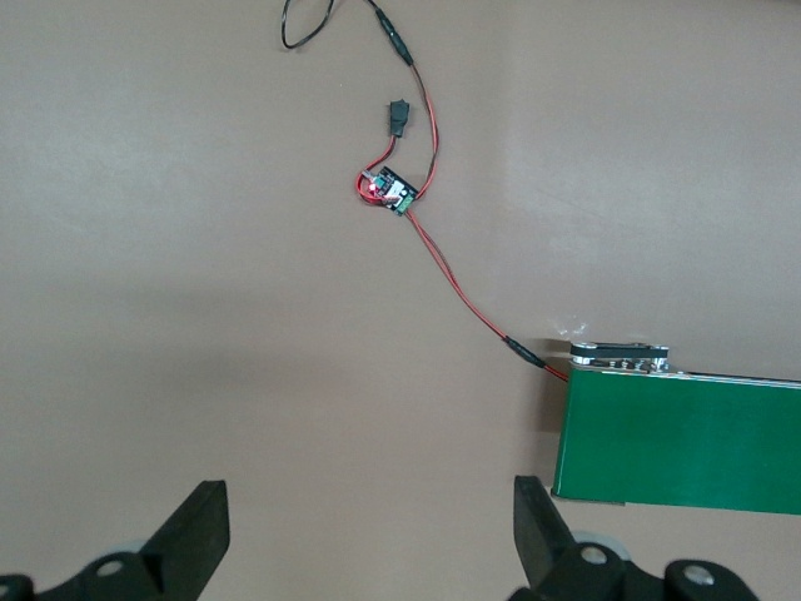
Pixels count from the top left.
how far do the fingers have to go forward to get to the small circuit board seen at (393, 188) Approximately 39.7 centimetres.
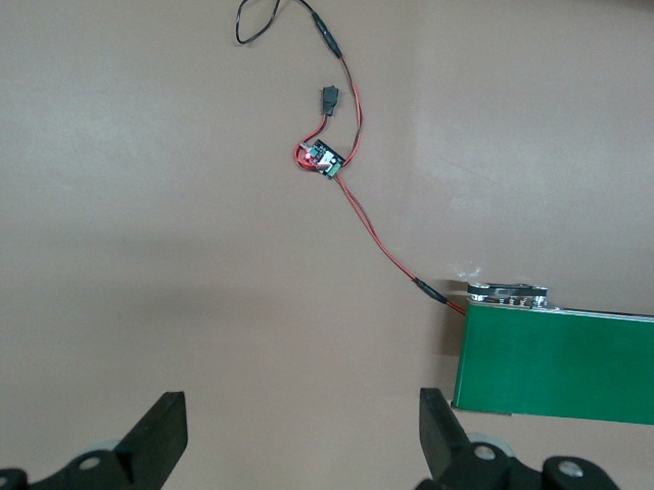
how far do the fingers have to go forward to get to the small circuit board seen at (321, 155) Approximately 40.0 centimetres.
